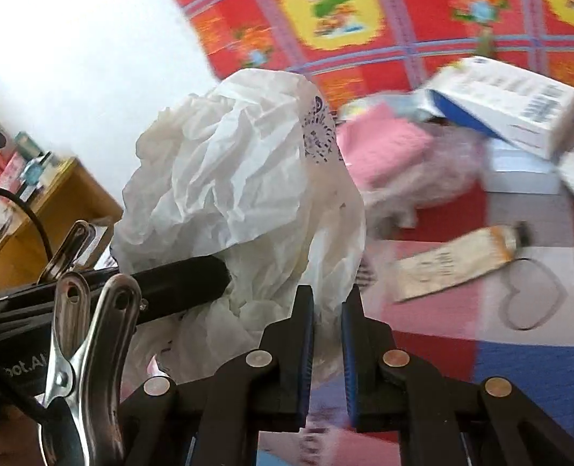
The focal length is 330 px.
### Between the spot at pixel [77, 159] and the spot at pixel [360, 381], which is further from where the shot was taken? Use a full sentence.
Of the spot at pixel [360, 381] and the spot at pixel [77, 159], the one sitting further away is the spot at pixel [77, 159].

### From the camera's point of view, is the spot at pixel [223, 49] more than 900 millimeters away? Return a boolean.
False

### Tell me how far it is between the spot at pixel [77, 159] and the spot at pixel [467, 70]. Answer in mm. Use a full sentence.
A string stretched from the spot at pixel [77, 159] to the spot at pixel [467, 70] would measure 1389 millimeters.

### Report the depth value at the spot at pixel [508, 149]. Answer in mm. Use a full sentence.
From the viewpoint of this photo, the spot at pixel [508, 149] is 226 millimeters away.

### How far does the spot at pixel [461, 25] lie from the point of view of this shot in mm? Use a full sentence.
In camera coordinates, the spot at pixel [461, 25] has a depth of 261 millimeters.

### what depth is the spot at pixel [460, 292] at
Answer in mm. Use a full sentence.
The depth of the spot at pixel [460, 292] is 213 millimeters.

